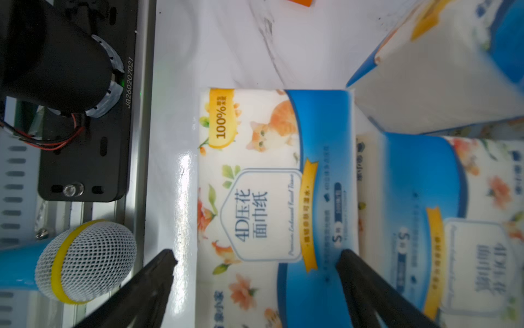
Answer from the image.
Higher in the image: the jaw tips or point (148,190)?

Point (148,190)

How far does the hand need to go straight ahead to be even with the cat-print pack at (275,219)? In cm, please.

Approximately 0.9 centimetres

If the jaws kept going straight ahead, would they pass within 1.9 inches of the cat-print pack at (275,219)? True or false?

True

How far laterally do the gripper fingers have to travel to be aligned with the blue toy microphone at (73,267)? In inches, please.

4.6 inches left

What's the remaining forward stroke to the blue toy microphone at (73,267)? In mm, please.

Approximately 12 millimetres

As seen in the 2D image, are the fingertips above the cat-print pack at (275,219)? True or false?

False

